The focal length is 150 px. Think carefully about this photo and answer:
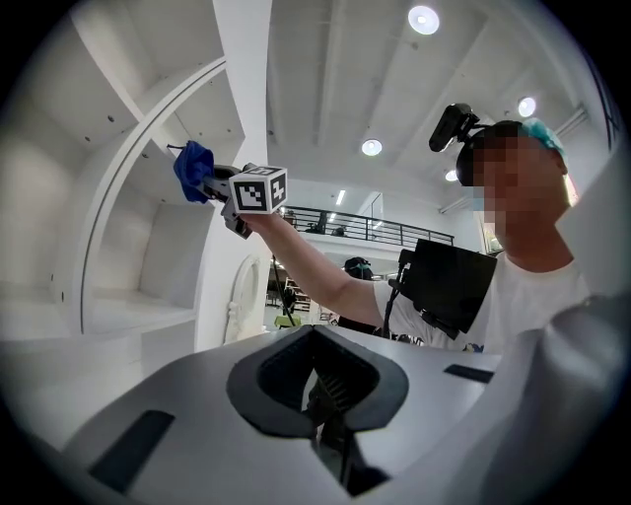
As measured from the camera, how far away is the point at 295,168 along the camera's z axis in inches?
189.60

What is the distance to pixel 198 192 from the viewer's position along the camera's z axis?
0.247m

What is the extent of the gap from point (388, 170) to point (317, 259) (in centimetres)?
589.5

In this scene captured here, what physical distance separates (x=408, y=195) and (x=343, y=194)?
265.3 centimetres

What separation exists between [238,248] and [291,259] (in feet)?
3.076

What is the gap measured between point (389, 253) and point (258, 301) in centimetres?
417.2

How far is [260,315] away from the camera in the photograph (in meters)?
1.671

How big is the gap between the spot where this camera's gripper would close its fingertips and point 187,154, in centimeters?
32.9

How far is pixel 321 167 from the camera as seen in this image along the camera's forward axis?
478.2 centimetres

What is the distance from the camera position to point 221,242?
2.735 ft

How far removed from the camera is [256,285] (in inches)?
60.65

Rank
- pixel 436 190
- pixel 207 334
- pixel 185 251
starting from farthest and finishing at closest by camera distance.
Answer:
pixel 436 190
pixel 207 334
pixel 185 251

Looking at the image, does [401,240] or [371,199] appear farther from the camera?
[371,199]

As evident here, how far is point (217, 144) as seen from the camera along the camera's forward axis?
1.377ft

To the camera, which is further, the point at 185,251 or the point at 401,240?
the point at 401,240

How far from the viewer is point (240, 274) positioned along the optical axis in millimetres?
1121

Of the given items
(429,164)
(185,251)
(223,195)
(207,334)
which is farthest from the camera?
(429,164)

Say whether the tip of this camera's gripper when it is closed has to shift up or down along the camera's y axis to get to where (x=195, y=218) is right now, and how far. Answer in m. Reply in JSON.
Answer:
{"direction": "up", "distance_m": 0.154}

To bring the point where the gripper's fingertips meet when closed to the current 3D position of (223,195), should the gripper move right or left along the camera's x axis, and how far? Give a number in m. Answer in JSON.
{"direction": "left", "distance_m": 0.172}

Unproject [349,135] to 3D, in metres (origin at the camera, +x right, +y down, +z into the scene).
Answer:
(1.110, -3.636, 3.820)

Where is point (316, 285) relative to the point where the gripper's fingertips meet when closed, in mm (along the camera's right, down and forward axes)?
(0, 22, 234)

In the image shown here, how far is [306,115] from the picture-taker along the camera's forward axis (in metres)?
3.358

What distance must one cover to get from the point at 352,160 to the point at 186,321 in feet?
18.529

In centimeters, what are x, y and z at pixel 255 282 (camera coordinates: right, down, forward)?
(-61.8, 31.3, 152.4)

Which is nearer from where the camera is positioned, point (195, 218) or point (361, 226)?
point (195, 218)

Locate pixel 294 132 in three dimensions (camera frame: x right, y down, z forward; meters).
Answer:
(-0.591, -3.741, 3.845)

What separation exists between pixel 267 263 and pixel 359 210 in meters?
4.836
